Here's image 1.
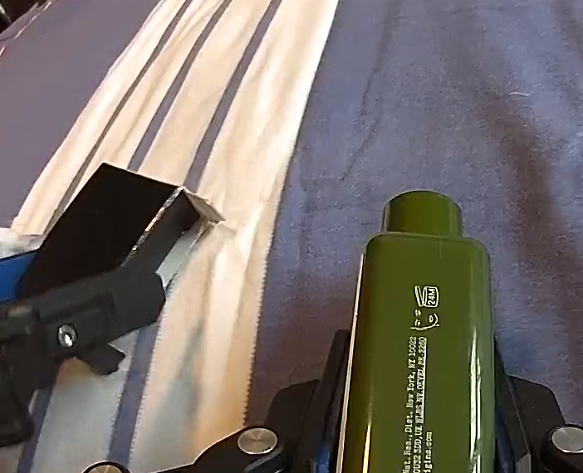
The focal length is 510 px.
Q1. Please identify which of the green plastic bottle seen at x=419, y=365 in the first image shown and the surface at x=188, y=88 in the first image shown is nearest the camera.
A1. green plastic bottle seen at x=419, y=365 in the first image shown

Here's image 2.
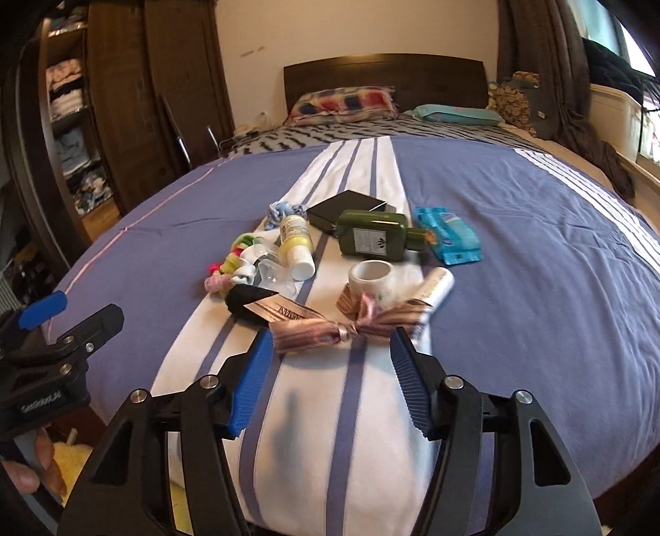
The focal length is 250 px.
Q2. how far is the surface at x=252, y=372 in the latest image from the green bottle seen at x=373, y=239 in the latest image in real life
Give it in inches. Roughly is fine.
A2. 7

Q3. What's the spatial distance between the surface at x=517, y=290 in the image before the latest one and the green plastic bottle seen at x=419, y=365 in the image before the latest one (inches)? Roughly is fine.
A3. 2

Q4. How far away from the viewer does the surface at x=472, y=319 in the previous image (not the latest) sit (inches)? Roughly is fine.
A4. 3

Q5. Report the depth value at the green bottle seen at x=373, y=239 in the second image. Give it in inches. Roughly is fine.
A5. 9

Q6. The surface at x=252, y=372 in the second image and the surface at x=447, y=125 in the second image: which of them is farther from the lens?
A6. surface at x=447, y=125 in the second image

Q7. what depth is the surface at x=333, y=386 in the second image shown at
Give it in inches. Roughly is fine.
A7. 5

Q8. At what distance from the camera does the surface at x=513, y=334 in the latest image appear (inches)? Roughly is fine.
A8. 5

